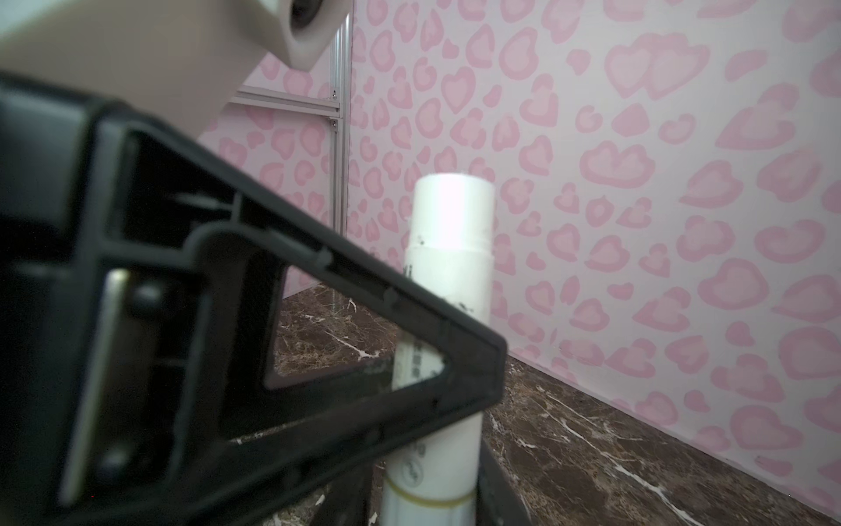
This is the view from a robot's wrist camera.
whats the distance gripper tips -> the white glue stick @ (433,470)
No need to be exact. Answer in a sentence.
The separation between the fingertips and the white glue stick @ (433,470) measures 1 in.
